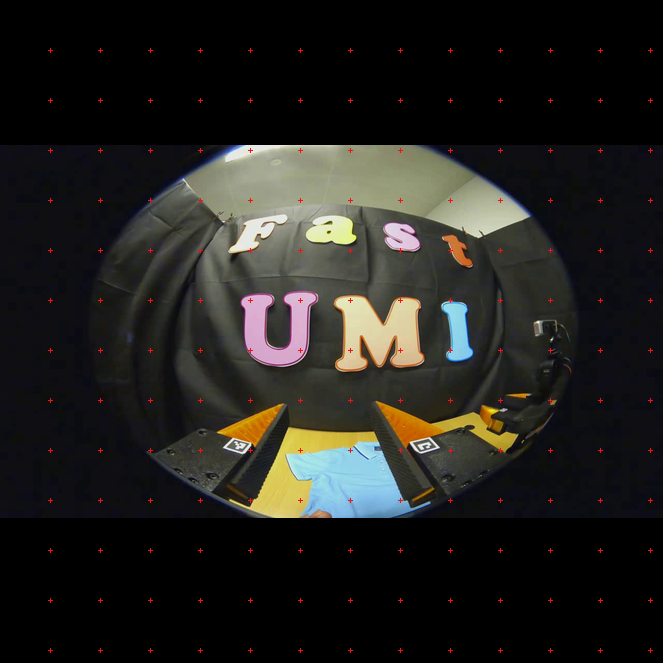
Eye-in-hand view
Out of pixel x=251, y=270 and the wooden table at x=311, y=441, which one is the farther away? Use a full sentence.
Checking pixel x=251, y=270 against the wooden table at x=311, y=441, the farther from the camera turns out to be pixel x=251, y=270.

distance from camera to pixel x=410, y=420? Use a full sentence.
The distance from the camera to pixel x=410, y=420 is 100 millimetres.

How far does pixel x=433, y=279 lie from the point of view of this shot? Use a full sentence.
Looking through the camera, pixel x=433, y=279 is about 573 millimetres away.

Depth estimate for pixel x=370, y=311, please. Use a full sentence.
Looking through the camera, pixel x=370, y=311 is about 568 millimetres away.

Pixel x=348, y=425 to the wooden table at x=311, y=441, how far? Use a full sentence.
The distance of pixel x=348, y=425 from the wooden table at x=311, y=441 is about 161 millimetres.

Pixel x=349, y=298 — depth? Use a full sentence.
Pixel x=349, y=298 is at a depth of 582 millimetres.

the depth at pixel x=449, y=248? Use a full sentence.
The range from the camera to pixel x=449, y=248 is 589 millimetres.

